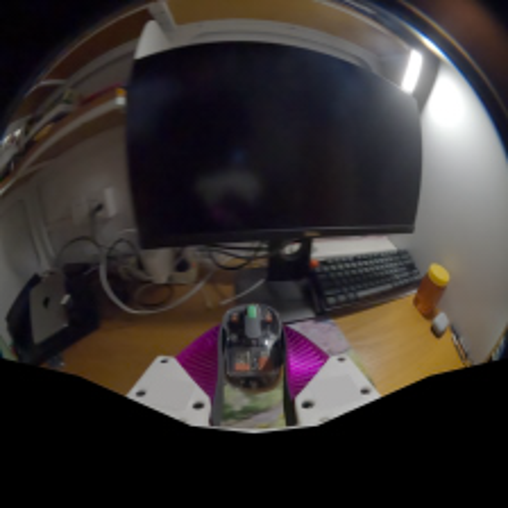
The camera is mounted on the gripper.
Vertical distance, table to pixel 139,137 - 352 millimeters
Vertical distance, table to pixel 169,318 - 0 millimeters
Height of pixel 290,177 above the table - 276 millimeters
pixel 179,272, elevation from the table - 30 millimeters
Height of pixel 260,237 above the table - 187 millimeters
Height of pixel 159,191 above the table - 267 millimeters
